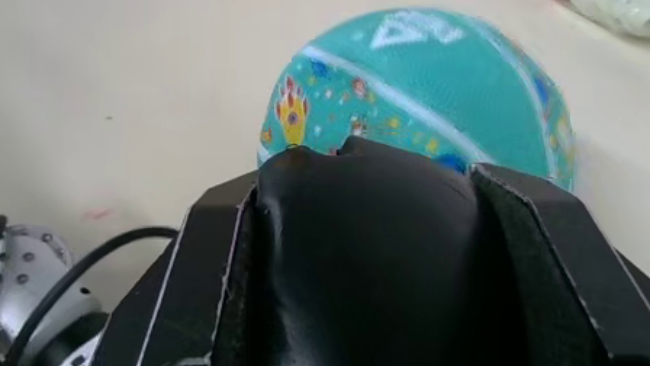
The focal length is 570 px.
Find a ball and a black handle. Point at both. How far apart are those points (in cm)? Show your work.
Ball: at (431, 98), depth ≈ 27.2 cm
Black handle: at (380, 302), depth ≈ 6.9 cm
Offset across the image ≈ 6.6 cm
Depth offset = 27.2 − 6.9 = 20.3 cm
Distance = √(offset across the image² + depth offset²) = √(6.6² + 20.3²) = 21.3 cm
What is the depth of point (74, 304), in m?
0.280
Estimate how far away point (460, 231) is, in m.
0.078
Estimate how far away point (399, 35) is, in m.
0.290
